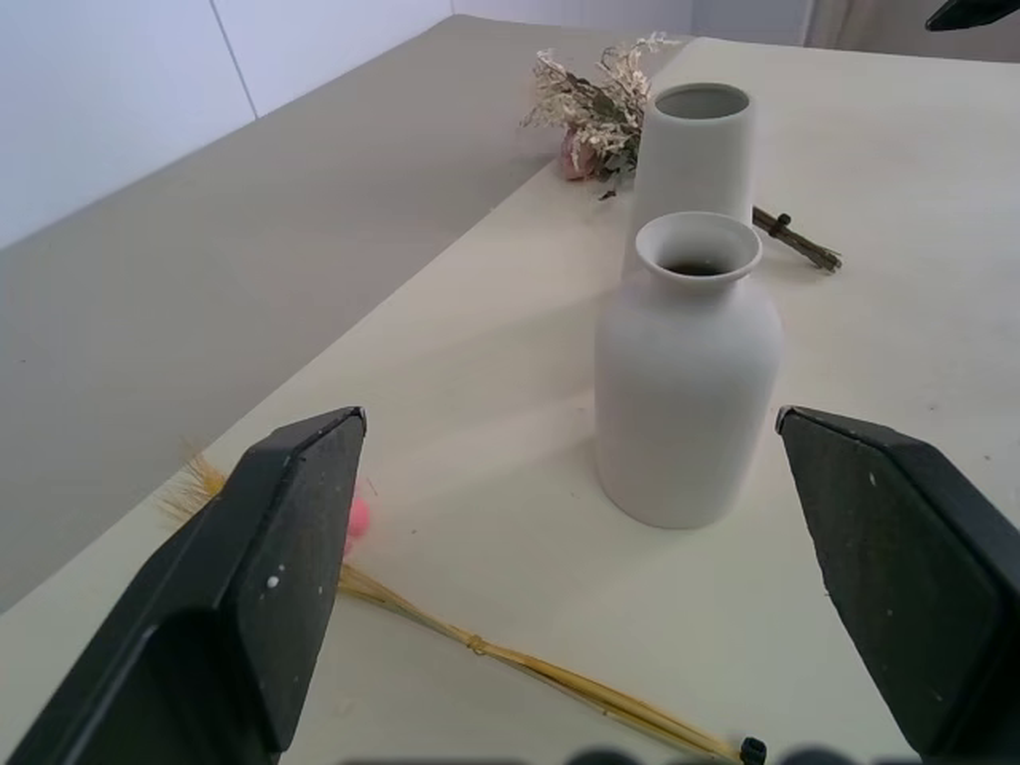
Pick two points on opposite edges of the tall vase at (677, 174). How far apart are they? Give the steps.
True span ~ 6.1 cm
Edges: (636, 171), (751, 181)
Span in the image = sqrt((751 - 636)**2 + (181 - 171)**2) = 115 px
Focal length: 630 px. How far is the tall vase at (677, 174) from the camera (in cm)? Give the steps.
Depth = focal length * true span / span in the image = 630 * 6.1 / 115 = 33.4 cm
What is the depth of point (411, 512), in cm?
33.4
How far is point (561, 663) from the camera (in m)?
0.27
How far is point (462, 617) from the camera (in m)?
0.29
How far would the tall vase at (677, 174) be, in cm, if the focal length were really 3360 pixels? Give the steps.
Depth = focal length * true span / span in the image = 3360 * 6.1 / 115 = 178.2 cm
